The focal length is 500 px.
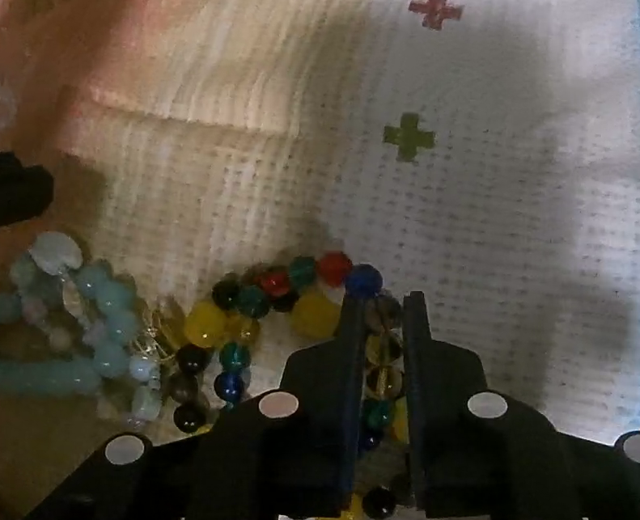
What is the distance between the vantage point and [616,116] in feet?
0.467

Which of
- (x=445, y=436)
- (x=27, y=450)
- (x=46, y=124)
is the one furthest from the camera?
(x=46, y=124)

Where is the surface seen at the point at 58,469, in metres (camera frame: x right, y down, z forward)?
(-0.095, 0.077, 0.149)

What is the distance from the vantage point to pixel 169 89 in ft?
0.574

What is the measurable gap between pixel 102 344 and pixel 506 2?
19.0 cm

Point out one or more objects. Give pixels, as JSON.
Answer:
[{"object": "multicoloured bead bracelet", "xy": [201, 323]}, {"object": "pale blue bracelet", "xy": [52, 376]}]

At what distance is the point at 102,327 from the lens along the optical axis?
15.6cm

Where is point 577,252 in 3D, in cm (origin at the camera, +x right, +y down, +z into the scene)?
(7.6, -0.1, 13.4)

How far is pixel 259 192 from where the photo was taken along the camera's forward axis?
0.522 ft

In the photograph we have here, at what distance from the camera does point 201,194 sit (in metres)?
0.162

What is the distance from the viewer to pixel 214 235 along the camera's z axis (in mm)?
159

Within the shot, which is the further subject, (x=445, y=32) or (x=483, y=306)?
(x=445, y=32)

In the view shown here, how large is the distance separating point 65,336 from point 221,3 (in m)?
0.140

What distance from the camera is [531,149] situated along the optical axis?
0.474ft

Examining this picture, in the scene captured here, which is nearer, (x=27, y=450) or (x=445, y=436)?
(x=445, y=436)

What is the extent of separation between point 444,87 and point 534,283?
7.1cm

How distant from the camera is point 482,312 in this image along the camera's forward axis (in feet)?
0.454

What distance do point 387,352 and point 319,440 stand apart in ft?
0.184
